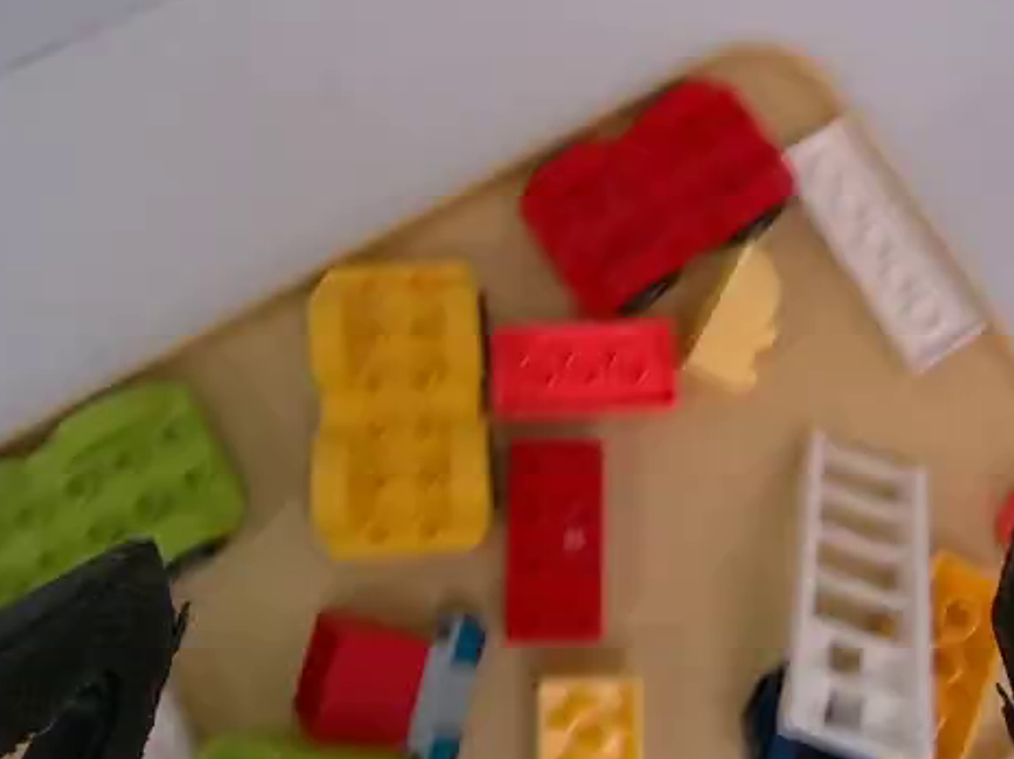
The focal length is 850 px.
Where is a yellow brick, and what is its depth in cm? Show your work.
Location: (586, 733)
Endpoints: (536, 730), (642, 730)
Apparent size = 642 − 536 = 106 px
Physical size ≈ 3.3 cm
Depth = focal length × physical size / apparent size = 850 × 3.3 / 106 = 26.5 cm
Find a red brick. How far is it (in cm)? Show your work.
Location: (558, 542)
Endpoints: (554, 440), (554, 642)
Apparent size = 642 − 440 = 202 px
Physical size ≈ 6.4 cm
Depth = focal length × physical size / apparent size = 850 × 6.4 / 202 = 26.9 cm
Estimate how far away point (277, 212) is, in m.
0.32
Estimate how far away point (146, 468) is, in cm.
27.0
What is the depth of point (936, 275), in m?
0.32
